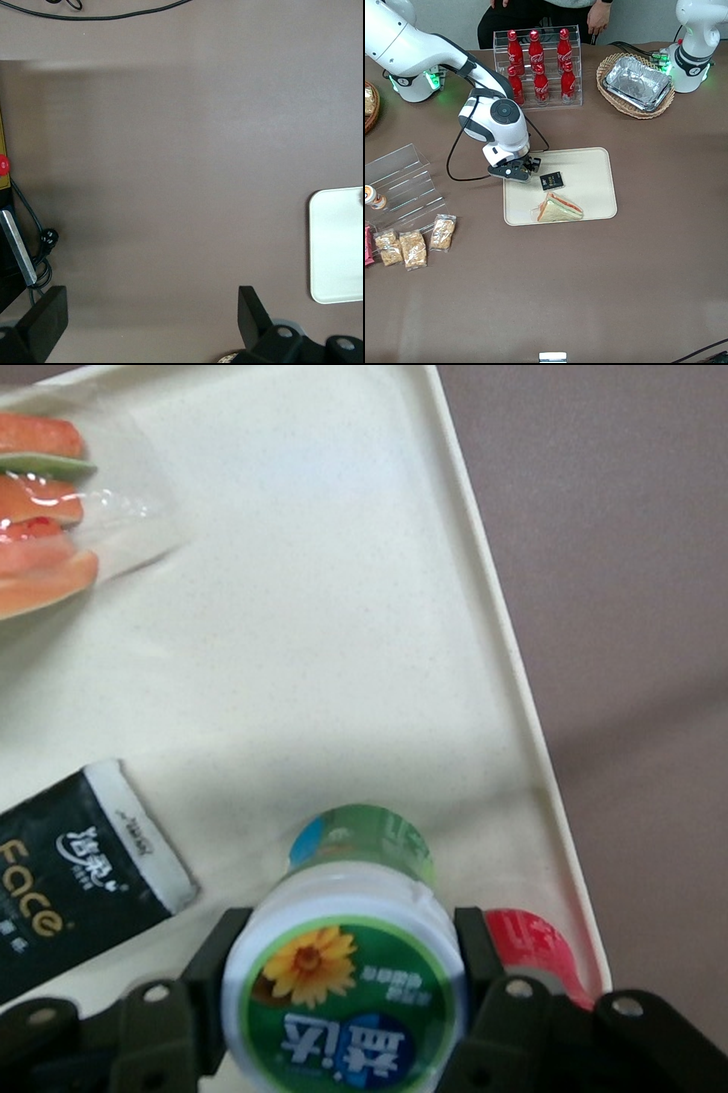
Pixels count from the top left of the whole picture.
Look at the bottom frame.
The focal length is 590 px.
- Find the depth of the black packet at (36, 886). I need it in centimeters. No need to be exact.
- About 18 cm
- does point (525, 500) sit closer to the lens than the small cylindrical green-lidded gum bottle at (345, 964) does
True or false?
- False
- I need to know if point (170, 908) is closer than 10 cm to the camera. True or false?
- False
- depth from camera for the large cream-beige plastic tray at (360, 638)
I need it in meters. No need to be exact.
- About 0.20 m
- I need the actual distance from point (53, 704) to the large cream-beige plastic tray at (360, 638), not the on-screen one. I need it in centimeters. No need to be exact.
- About 11 cm
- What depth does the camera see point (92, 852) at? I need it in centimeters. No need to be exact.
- About 18 cm
